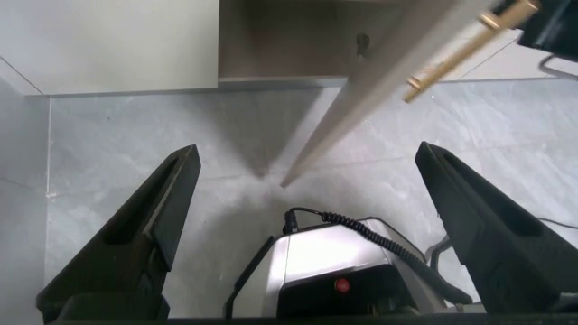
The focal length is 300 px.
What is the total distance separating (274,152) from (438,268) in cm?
60.7

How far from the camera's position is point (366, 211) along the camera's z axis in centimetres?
87.9

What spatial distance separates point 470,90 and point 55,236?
54.63 inches

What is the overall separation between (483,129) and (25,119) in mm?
1373

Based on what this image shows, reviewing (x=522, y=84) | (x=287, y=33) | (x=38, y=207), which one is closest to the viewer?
(x=38, y=207)

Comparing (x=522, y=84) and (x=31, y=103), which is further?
(x=522, y=84)

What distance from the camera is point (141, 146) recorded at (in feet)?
2.538

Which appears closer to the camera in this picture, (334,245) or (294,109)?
(334,245)

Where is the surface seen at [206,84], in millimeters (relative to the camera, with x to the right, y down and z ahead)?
(-203, -210, 740)

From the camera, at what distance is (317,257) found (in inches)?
22.67

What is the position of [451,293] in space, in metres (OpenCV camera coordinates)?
(0.344, 0.265, 0.612)

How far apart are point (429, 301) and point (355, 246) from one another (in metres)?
0.185

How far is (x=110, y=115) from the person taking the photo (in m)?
0.774

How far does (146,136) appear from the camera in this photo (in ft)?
2.570

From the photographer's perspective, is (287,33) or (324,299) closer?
(324,299)

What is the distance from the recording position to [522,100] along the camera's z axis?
1.173 metres

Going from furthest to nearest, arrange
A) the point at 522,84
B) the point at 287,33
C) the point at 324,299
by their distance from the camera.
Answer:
the point at 522,84, the point at 287,33, the point at 324,299

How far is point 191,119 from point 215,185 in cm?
20.1

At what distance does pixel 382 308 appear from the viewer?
1.882ft

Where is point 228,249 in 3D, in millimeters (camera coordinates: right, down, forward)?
(-149, 209, 754)

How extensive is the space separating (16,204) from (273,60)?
2.128ft

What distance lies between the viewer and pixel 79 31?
49.9 centimetres

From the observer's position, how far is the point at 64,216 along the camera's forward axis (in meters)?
0.681
